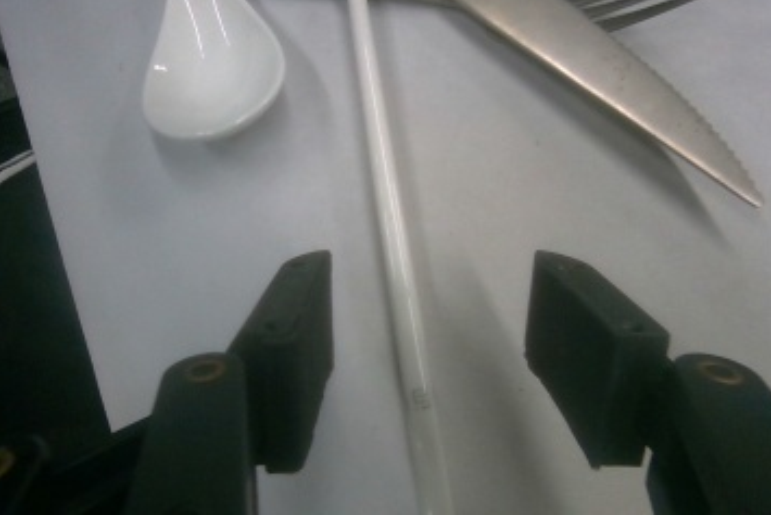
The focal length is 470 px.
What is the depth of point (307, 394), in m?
0.074
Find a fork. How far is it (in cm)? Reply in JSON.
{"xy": [613, 18], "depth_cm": 14.7}
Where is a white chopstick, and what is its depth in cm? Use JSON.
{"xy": [413, 355], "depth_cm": 12.8}
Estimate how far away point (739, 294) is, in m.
0.126
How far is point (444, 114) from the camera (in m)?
0.145
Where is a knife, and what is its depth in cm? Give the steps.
Position in the image: (537, 20)
Endpoints: (601, 101), (633, 54)
Size in pixels = sqrt((633 - 601)**2 + (101 - 54)**2) = 57 px
Physical size ~ 1.6 cm
Depth = focal length * physical size / size in pixels = 470 * 1.6 / 57 = 13.2 cm
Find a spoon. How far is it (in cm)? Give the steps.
Position in the image: (218, 64)
Endpoints: (150, 66), (283, 66)
Size in pixels = 283 - 150 = 133 px
Physical size ~ 3.9 cm
Depth = focal length * physical size / size in pixels = 470 * 3.9 / 133 = 13.8 cm
